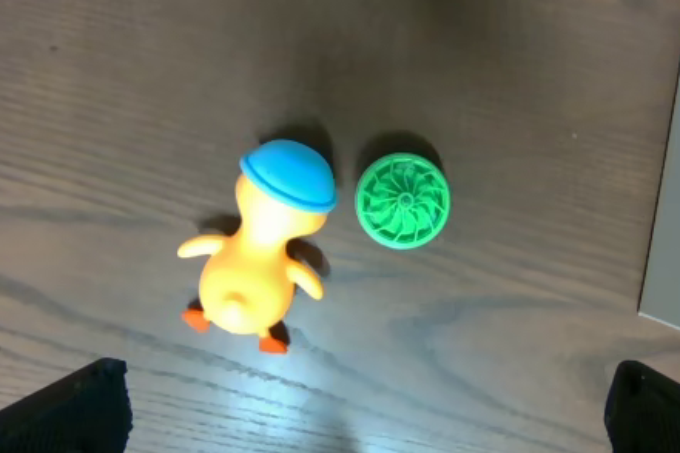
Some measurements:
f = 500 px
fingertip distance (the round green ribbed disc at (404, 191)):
7.1 inches.
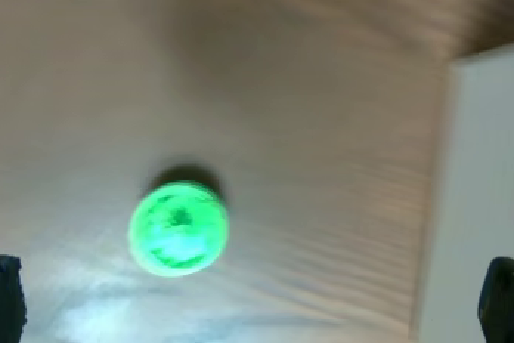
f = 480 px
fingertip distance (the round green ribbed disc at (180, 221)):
7.1 inches.
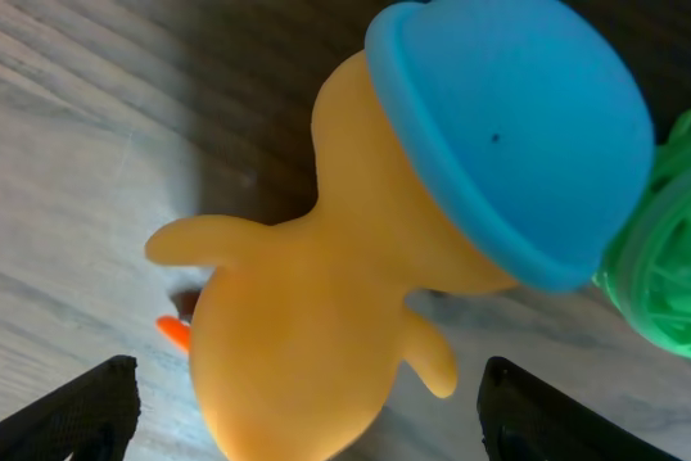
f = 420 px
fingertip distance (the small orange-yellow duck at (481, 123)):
2.7 inches.
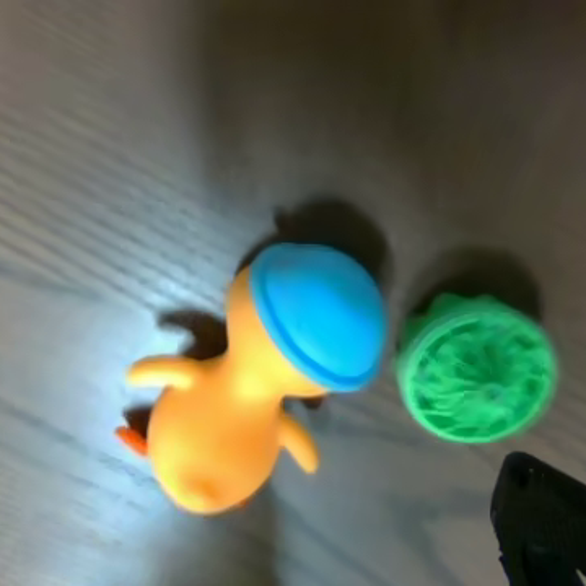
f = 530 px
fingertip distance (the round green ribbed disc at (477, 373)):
4.8 inches.
